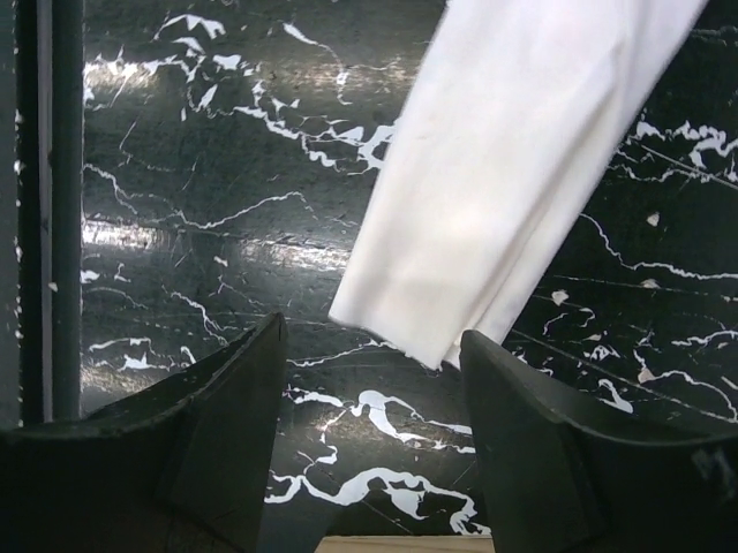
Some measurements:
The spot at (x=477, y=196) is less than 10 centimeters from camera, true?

nope

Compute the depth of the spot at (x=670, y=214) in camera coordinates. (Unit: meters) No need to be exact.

0.18 meters or so.

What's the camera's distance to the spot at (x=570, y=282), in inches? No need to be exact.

About 8 inches from the camera.

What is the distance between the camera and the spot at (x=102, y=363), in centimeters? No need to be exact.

Its depth is about 26 centimeters.

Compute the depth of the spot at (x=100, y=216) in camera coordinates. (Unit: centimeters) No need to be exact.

I'd say 25 centimeters.

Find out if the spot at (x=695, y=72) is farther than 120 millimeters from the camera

yep

